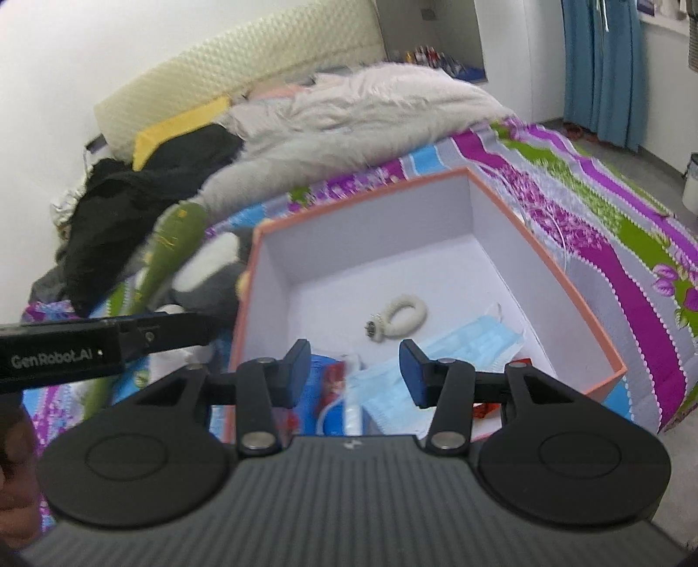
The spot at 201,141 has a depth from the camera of 35.4 in.
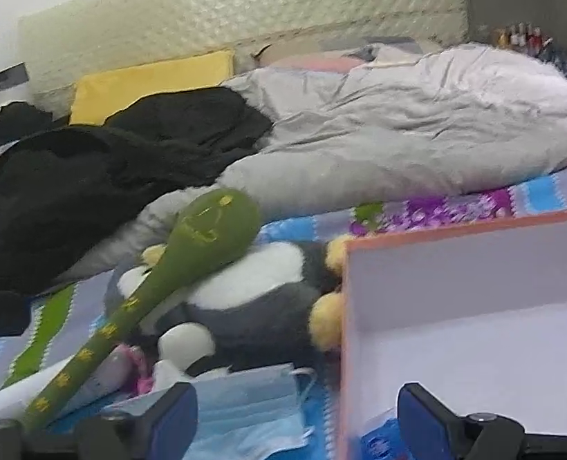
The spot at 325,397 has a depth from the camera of 19.1 in.
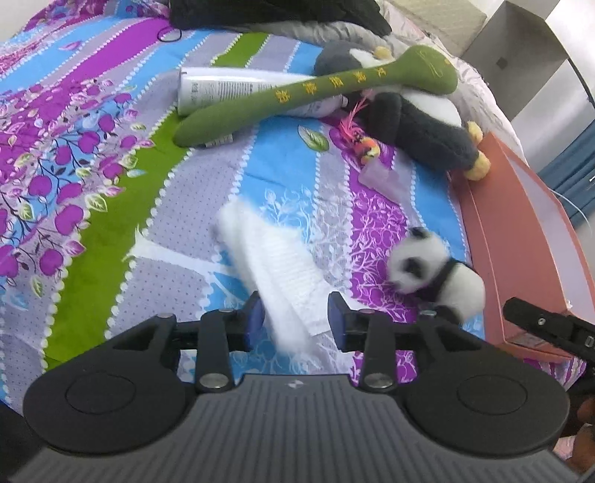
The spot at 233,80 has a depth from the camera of 10.7 in.
